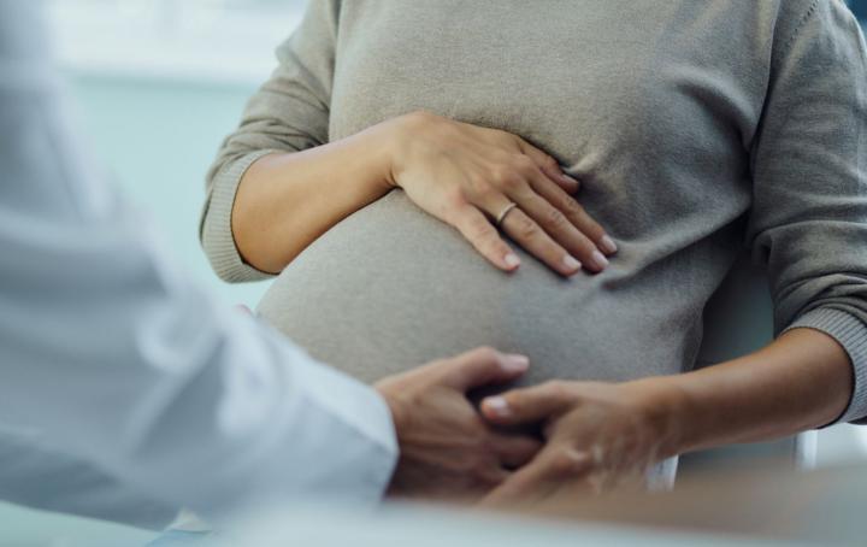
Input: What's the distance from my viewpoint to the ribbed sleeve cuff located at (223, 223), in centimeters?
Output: 112.9
